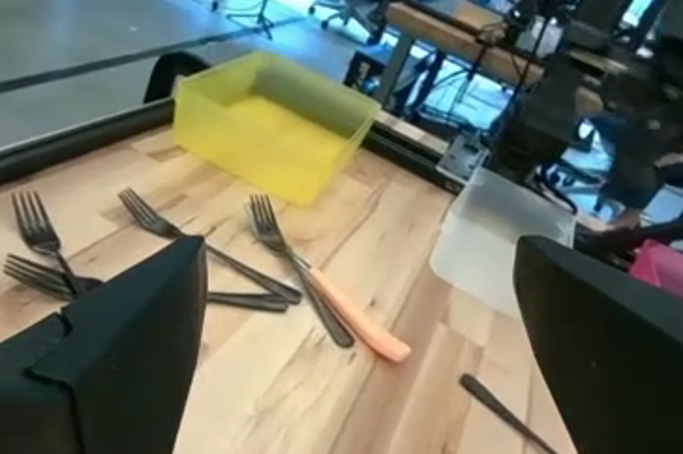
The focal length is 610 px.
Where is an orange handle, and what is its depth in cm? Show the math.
Pixel: (372, 332)
Opposite edges: (312, 280), (403, 359)
Apparent span = √((403 - 312)² + (359 - 280)²) = 121 px
Actual span ≈ 9.8 cm
Distance = focal length × actual span / apparent span = 610 × 9.8 / 121 = 49.4 cm
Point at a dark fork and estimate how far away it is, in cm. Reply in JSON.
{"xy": [147, 218], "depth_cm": 51.7}
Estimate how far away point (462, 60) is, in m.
2.025
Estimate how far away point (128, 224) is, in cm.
50.4
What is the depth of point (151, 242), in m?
0.495
